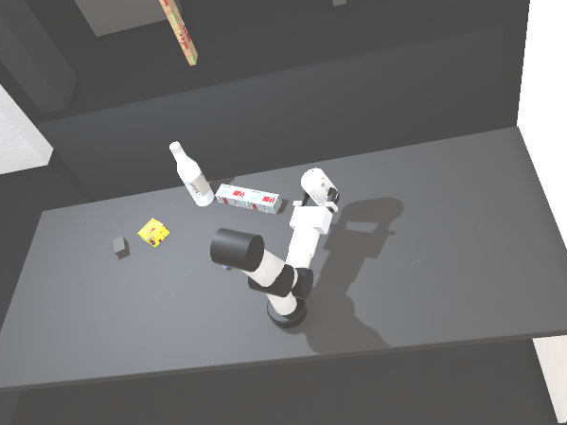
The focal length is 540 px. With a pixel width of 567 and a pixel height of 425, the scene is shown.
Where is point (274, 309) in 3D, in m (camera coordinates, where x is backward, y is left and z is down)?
(-1.303, 0.021, 0.235)

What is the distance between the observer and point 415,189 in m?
1.46

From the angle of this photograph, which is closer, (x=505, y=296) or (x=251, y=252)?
(x=251, y=252)

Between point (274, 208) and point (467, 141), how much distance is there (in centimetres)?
57.0

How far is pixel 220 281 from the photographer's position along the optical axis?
1.44 m

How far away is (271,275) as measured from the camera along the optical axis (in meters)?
1.14

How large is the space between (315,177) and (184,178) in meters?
0.41

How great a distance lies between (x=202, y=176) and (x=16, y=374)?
72.5 cm

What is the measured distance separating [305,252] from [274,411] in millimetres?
788

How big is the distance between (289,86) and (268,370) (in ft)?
3.23

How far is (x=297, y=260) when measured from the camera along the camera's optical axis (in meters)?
1.28

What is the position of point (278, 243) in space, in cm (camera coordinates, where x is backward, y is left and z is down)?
(-146.5, 1.3, 8.5)

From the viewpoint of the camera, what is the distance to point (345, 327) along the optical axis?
1.27 metres

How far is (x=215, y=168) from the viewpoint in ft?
6.64

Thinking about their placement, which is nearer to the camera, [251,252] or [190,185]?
[251,252]

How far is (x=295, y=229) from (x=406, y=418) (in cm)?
79.8

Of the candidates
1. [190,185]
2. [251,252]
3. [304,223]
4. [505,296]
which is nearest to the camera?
[251,252]

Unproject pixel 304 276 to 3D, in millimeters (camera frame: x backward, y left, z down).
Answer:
(-1248, -48, 148)

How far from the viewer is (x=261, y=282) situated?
1.15 meters

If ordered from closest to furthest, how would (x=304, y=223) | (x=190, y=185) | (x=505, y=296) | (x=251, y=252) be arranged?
(x=251, y=252) < (x=505, y=296) < (x=304, y=223) < (x=190, y=185)

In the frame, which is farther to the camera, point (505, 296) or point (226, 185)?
point (226, 185)

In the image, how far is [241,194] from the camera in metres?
1.56

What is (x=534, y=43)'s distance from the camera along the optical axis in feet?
4.08
